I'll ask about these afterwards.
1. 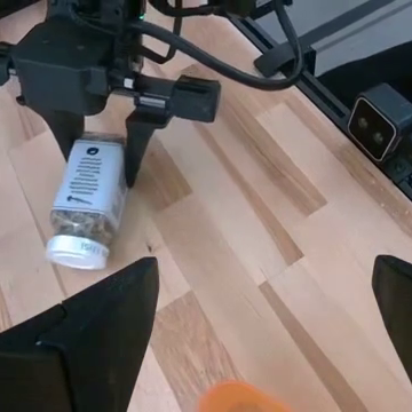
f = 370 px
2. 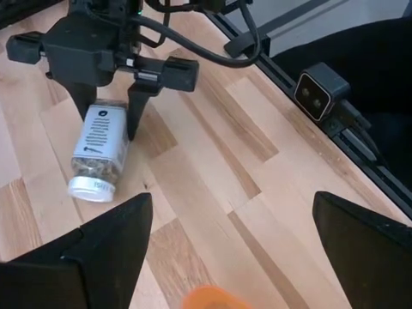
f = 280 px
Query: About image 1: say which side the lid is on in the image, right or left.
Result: left
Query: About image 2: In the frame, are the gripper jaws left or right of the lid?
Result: right
